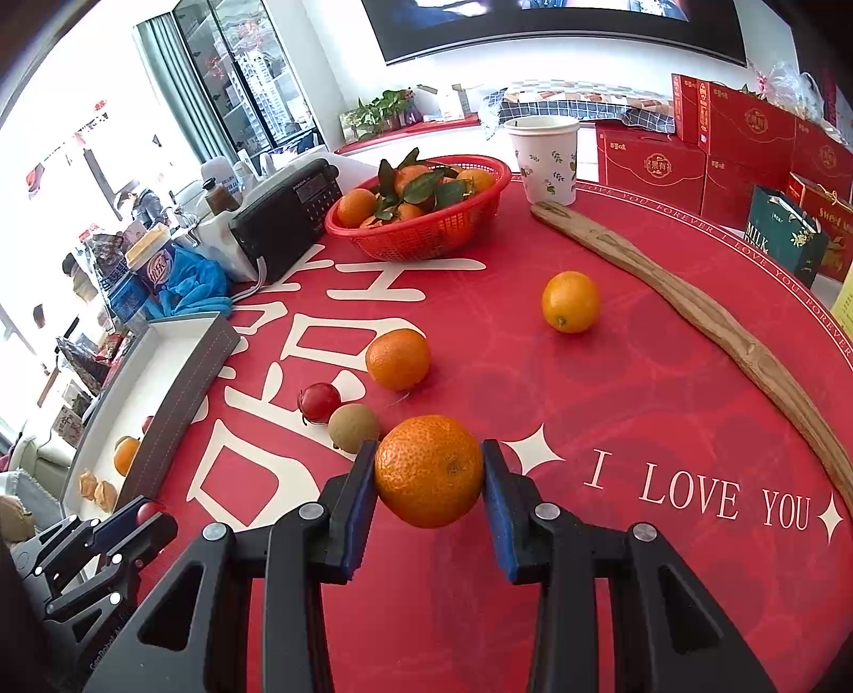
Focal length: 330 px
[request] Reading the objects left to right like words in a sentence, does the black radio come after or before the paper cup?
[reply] Before.
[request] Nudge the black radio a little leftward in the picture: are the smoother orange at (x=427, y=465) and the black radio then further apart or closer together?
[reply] Further apart.
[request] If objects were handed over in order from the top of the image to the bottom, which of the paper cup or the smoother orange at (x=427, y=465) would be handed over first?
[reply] The paper cup.
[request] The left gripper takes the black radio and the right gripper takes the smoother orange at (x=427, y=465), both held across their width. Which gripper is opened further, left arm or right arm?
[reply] Left arm.
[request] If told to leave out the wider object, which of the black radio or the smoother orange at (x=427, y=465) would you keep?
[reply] The smoother orange.
